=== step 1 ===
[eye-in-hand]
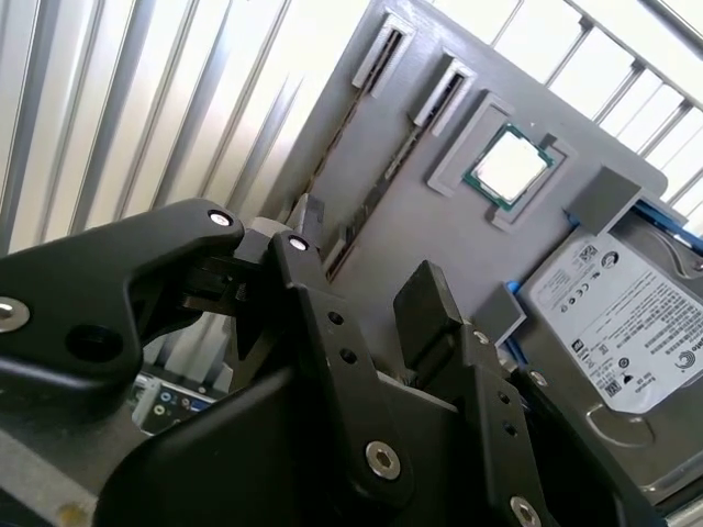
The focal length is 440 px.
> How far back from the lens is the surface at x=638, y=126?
0.248 meters
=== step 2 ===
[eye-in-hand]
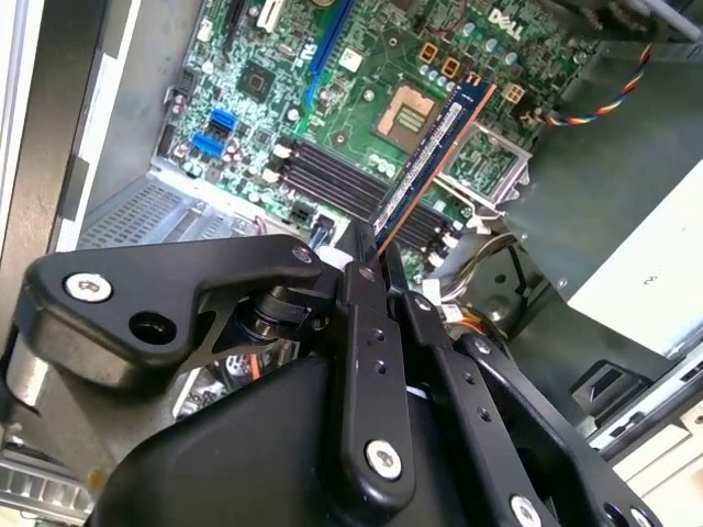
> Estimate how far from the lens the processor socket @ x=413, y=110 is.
0.318 meters
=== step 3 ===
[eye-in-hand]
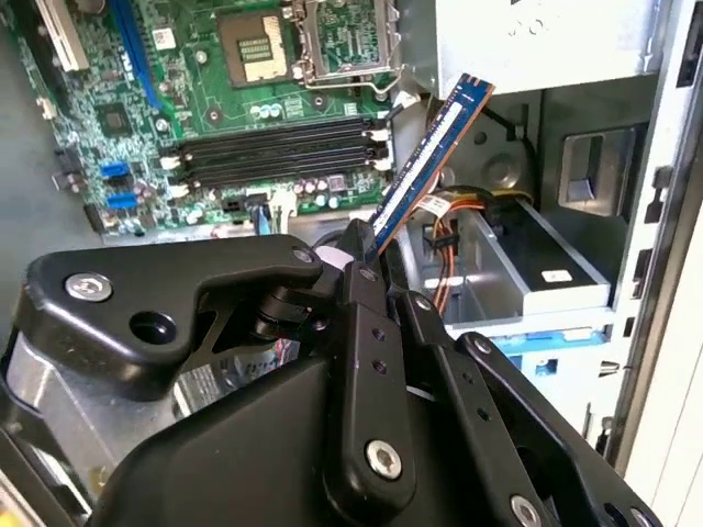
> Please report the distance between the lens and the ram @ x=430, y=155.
0.138 meters
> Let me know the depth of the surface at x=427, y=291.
0.372 meters
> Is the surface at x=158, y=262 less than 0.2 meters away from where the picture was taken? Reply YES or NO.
YES
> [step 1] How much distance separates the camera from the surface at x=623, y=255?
0.226 meters
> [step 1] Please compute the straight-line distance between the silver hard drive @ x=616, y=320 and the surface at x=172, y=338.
0.283 meters
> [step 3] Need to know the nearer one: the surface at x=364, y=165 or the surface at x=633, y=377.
the surface at x=633, y=377
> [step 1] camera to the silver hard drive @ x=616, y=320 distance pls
0.213 meters
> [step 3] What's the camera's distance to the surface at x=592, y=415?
0.240 meters
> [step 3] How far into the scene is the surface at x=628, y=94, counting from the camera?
0.198 meters
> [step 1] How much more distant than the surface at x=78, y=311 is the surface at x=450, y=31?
0.155 meters
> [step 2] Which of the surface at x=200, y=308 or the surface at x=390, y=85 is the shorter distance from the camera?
the surface at x=200, y=308
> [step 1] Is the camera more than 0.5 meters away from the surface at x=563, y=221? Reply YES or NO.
NO
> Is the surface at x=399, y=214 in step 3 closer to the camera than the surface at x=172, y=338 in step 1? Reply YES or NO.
YES
